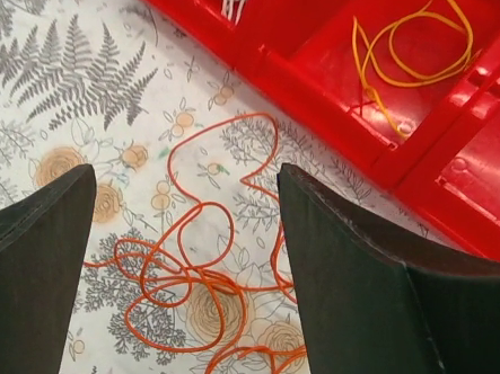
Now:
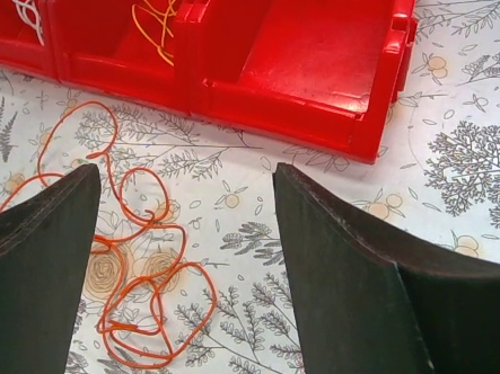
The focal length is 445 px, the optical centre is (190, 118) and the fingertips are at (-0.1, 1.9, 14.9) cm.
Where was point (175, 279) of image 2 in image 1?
[298, 363]
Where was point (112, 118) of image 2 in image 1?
[273, 136]
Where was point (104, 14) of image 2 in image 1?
[312, 11]
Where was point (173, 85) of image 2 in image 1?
[385, 152]
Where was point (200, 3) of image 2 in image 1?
[488, 92]
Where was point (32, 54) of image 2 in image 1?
[200, 13]
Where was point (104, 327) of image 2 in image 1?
out of view
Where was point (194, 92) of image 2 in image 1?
[414, 180]
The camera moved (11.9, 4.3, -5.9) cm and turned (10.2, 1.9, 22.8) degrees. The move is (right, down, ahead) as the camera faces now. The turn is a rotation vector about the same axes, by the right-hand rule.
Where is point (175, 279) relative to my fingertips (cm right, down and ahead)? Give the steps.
Match in image 1: (298, 363)
Lens distortion: small
Corrected for the turn = (298, 363) rotated by (-10.2, -1.9, -22.8) degrees = (406, 405)
Shift in x = 406 - 175 = 231 px
Pixels from centre = 406 - 190 = 216 px
Depth = (focal length · move right - pixels from centre · move ahead) / shift = (445 · 11.9 - 216 · (-5.9)) / 231 = (5295.5 - (-1274.4)) / 231 = 6569.9 / 231 = 28.4 cm
Right of the camera = (x - centre x) · depth / focal length = (175 - 190) · 28.4 / 445 = -1.0 cm
Down from the camera = (y - centre y) · depth / focal length = (279 - 118) · 28.4 / 445 = 10.3 cm
Offset = (right, down, depth) - fingertips = (-1.0, 10.3, 28.4) - (-0.1, 1.9, 14.9) = (-0.9, 8.4, 13.5) cm
Between the fingers? no
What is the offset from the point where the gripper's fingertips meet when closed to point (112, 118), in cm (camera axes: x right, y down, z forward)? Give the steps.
Match in image 1: (273, 136)
Lens distortion: small
Corrected for the turn = (273, 136) rotated by (-10.2, -1.9, -22.8) degrees = (276, 183)
Shift in x = 276 - 112 = 164 px
Pixels from centre = 276 - 190 = 86 px
Depth = (focal length · move right - pixels from centre · move ahead) / shift = (445 · 11.9 - 86 · (-5.9)) / 164 = (5295.5 - (-507.4)) / 164 = 5802.9 / 164 = 35.4 cm
Right of the camera = (x - centre x) · depth / focal length = (112 - 190) · 35.4 / 445 = -6.2 cm
Down from the camera = (y - centre y) · depth / focal length = (118 - 118) · 35.4 / 445 = 0.0 cm
Offset = (right, down, depth) - fingertips = (-6.2, 0.0, 35.4) - (-0.1, 1.9, 14.9) = (-6.1, -1.9, 20.5) cm
Between the fingers? no
